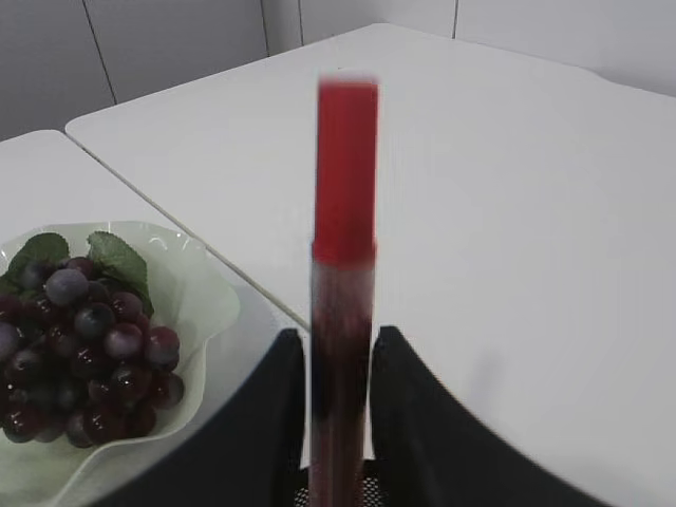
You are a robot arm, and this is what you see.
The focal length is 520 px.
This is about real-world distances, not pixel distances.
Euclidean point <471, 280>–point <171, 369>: 0.221 m
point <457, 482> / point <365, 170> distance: 0.052 m
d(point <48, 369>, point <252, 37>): 1.099 m
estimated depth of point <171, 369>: 0.277 m
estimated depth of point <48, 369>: 0.257 m
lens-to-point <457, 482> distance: 0.064 m
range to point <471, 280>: 0.388 m
